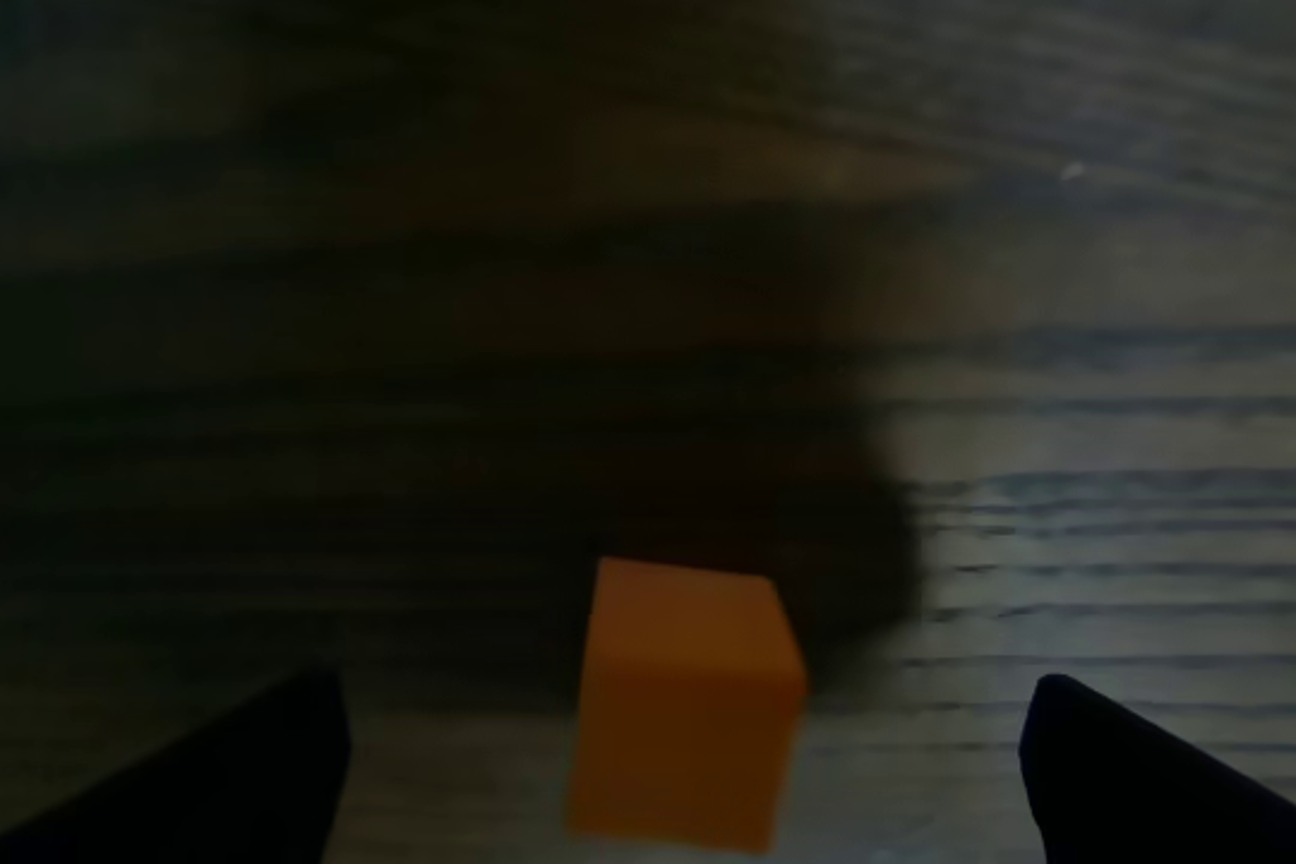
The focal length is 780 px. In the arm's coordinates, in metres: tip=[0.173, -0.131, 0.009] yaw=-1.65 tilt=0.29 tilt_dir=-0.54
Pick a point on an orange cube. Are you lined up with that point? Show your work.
Orange cube: pixel (690, 704)
Spot straight below the gripper: (676, 721)
Gap right in the picture ~ 0.001 m
Gap up in the picture ~ 0.007 m
Picture right, in the arm's axes = (cos(yaw), sin(yaw)) = (cos(-1.65), sin(-1.65)) = (-0.079, -0.997)
Picture up, in the arm's axes = (-sin(yaw), cos(yaw)) = (0.997, -0.079)
Move = gap right * picture right + gap up * picture up = 0.001 * (-0.079, -0.997) + 0.007 * (0.997, -0.079) = (0.007, -0.002) m
Target = tip + move = (0.173, -0.131) + (0.007, -0.002) = (0.180, -0.133) m
Length of the move = sqrt(0.007**2 + (-0.002)**2) = 0.007 m
Lined up (within 0.02 m)? 0.007 < 0.02, so yes
